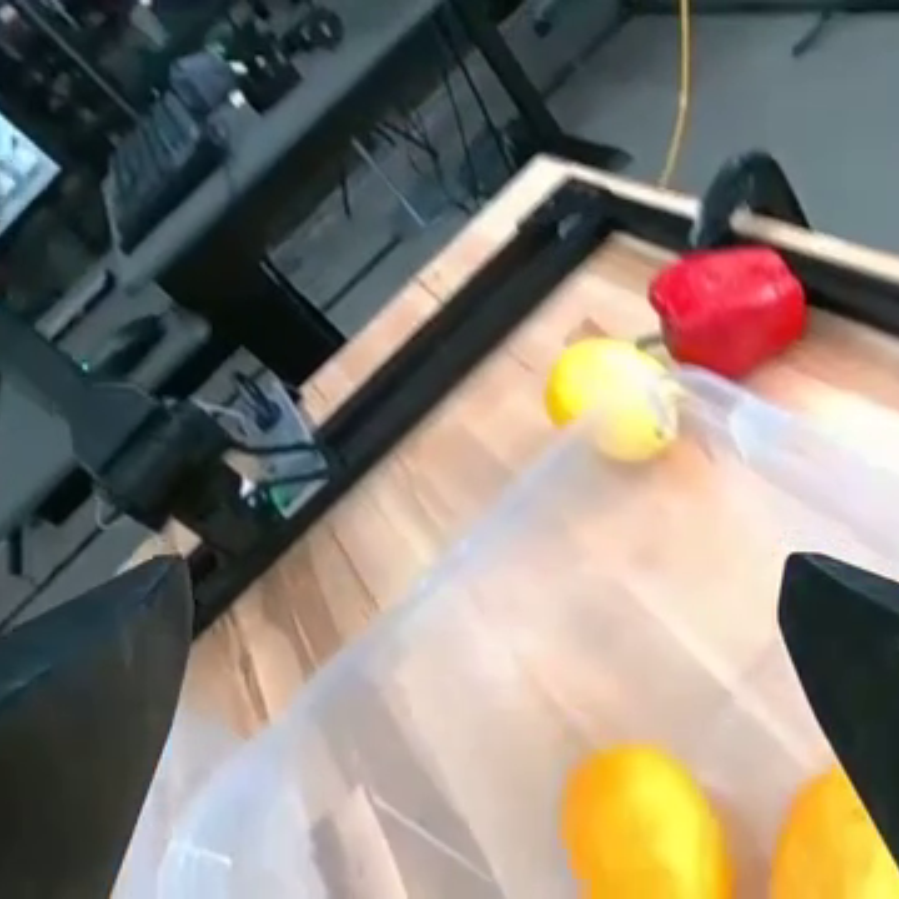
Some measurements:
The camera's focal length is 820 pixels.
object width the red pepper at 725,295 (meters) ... 0.072
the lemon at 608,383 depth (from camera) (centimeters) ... 43.0
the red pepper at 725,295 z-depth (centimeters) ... 42.4
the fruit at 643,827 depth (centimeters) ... 26.2
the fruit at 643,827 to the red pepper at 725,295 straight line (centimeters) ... 27.3
